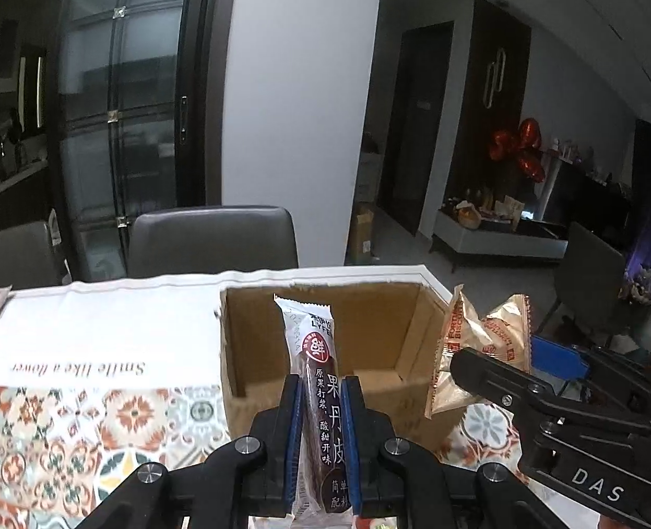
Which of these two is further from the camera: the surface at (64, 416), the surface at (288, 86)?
surface at (288, 86)
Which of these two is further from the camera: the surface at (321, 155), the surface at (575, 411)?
surface at (321, 155)
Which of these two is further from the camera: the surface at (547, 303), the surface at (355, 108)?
surface at (547, 303)
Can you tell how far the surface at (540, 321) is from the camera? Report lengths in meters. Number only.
1.91
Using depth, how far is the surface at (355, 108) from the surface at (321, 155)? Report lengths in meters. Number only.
0.26
